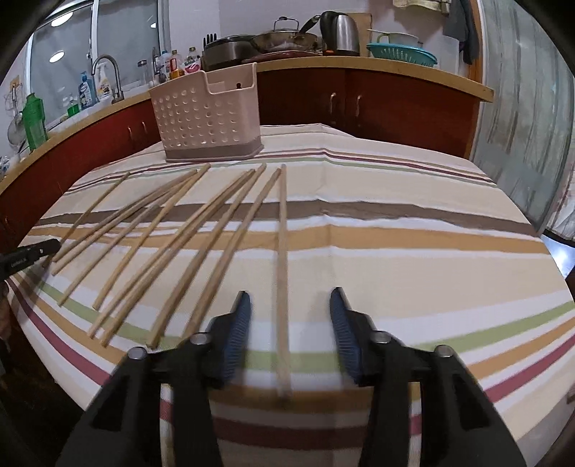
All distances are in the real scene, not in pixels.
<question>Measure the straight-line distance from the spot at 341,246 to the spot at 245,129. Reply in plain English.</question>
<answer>roughly 22.9 cm</answer>
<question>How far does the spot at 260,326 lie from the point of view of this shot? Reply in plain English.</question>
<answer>About 12.0 cm.</answer>
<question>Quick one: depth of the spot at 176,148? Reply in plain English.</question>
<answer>Around 32.0 cm.</answer>
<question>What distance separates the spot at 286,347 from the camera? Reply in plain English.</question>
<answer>Close to 11.0 cm.</answer>
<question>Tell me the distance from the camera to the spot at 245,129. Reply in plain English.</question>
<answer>Its depth is about 28.2 cm.</answer>
